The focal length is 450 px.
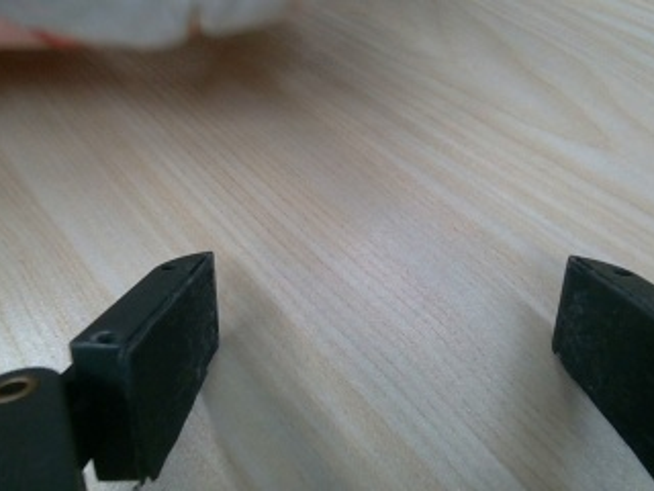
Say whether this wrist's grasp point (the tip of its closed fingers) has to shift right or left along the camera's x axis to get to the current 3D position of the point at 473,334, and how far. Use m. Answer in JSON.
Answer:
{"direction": "right", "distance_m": 0.022}

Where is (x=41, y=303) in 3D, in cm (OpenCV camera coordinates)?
(-7.0, 1.4, 11.1)

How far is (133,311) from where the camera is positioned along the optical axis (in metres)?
0.066

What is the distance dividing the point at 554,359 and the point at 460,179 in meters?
0.053

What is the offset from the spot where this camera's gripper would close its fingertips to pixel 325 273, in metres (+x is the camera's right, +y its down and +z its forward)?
(-0.013, 0.001, 0.000)

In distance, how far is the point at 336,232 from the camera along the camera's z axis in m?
0.118

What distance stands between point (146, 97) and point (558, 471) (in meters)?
0.152

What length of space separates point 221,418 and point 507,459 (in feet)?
0.200

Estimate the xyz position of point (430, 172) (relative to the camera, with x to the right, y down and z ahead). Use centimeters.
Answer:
(3.0, -2.1, 12.6)

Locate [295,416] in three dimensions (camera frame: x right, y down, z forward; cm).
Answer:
(-0.7, 3.7, 9.6)

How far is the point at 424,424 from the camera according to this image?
0.309 feet

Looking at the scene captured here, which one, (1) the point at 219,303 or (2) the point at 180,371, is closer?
(2) the point at 180,371

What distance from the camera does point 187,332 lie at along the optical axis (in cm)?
7.5

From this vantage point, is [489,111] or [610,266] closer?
[610,266]

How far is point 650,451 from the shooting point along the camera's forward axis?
62mm

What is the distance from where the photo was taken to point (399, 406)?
0.096 metres

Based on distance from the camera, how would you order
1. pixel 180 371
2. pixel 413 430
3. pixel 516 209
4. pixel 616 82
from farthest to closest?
pixel 616 82
pixel 516 209
pixel 413 430
pixel 180 371

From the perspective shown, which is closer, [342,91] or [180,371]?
[180,371]

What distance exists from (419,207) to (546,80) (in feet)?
0.224

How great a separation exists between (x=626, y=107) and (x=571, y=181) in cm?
3.8

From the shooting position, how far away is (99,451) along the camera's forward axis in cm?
6.2

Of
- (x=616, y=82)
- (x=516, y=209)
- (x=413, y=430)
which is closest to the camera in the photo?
(x=413, y=430)

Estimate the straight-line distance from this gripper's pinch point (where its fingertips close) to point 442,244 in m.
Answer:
0.019

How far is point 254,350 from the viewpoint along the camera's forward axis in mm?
103

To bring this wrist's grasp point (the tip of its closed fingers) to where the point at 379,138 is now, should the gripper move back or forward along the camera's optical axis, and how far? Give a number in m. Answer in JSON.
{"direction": "forward", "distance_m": 0.021}

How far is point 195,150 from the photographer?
0.133m
